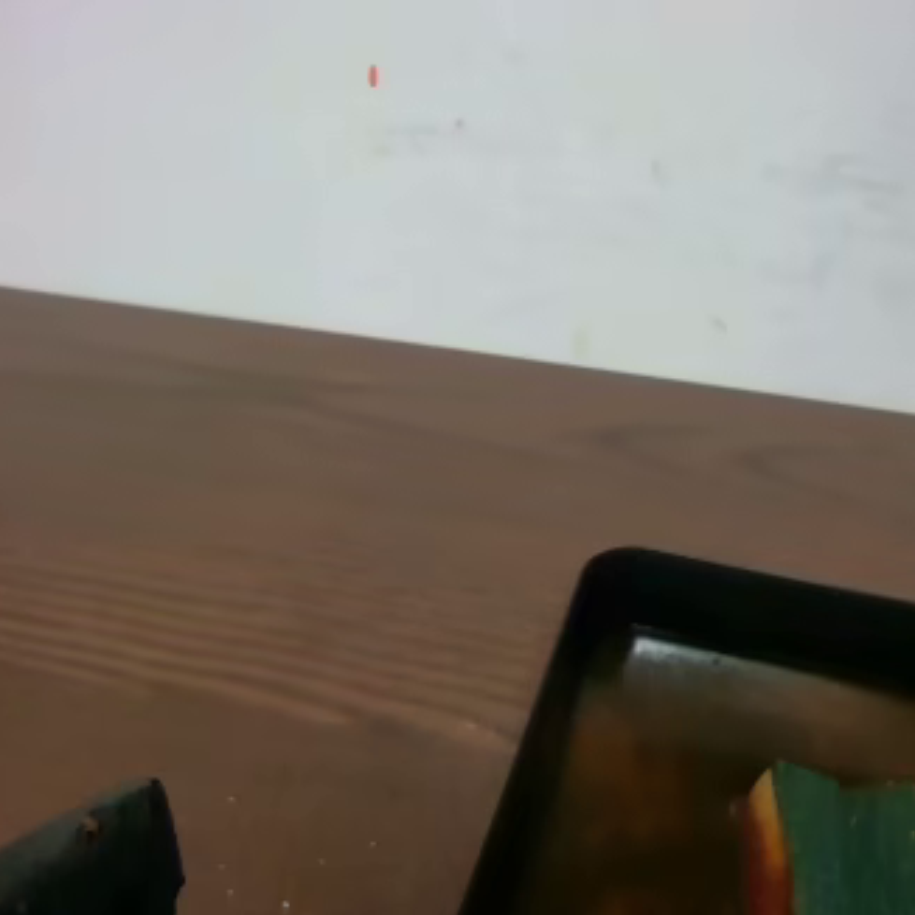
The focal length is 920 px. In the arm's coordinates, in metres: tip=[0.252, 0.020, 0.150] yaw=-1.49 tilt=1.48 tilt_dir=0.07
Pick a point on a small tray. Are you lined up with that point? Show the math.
Small tray: pixel (728, 672)
Spot straight below the gripper: below the image
Offset right in the image ≈ 0.079 m
Offset up in the image ≈ 0.211 m
Image right, in the arm's axes = (cos(yaw), sin(yaw)) = (cos(-1.49), sin(-1.49)) = (0.081, -0.997)
Image up, in the arm's axes = (-sin(yaw), cos(yaw)) = (0.997, 0.081)
Move = offset right * image right + offset up * image up = 0.079 * (0.081, -0.997) + 0.211 * (0.997, 0.081) = (0.217, -0.062) m
Goal = tip + move = (0.252, 0.020) + (0.217, -0.062) = (0.469, -0.042) m
Distance to move = sqrt(0.217^2 + (-0.062)^2) = 0.226 m
Lined up (within 0.02 m)? 0.226 >= 0.02, so no
